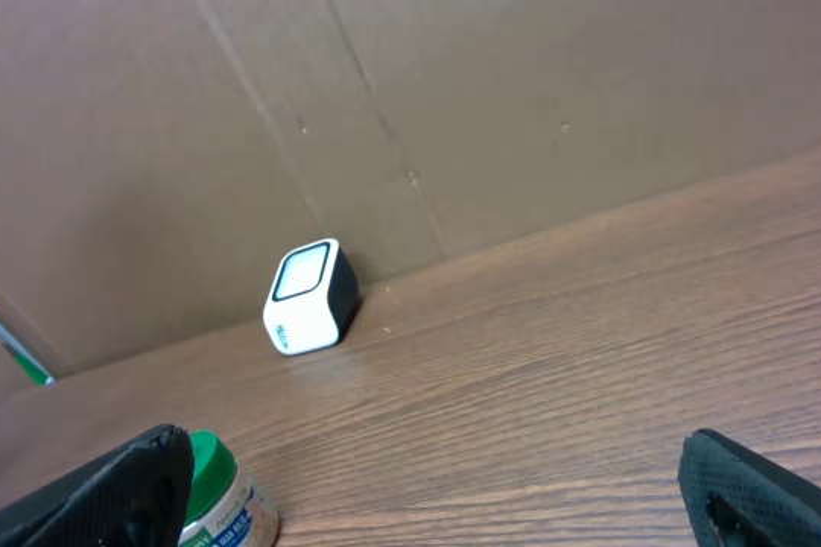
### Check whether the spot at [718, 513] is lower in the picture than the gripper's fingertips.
Yes.

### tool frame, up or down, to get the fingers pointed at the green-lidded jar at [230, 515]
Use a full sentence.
For pointing at the green-lidded jar at [230, 515], the required vertical shift in the end effector's frame is down.

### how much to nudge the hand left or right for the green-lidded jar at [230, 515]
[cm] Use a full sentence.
Taken left-right from the claw, the green-lidded jar at [230, 515] is located 13.9 centimeters left.

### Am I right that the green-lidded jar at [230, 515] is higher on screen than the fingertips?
No.

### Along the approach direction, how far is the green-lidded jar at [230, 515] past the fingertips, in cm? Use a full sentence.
Ignoring sideways offset, the green-lidded jar at [230, 515] is ahead of the fingertips along the gripper's axis by 14.5 centimeters.

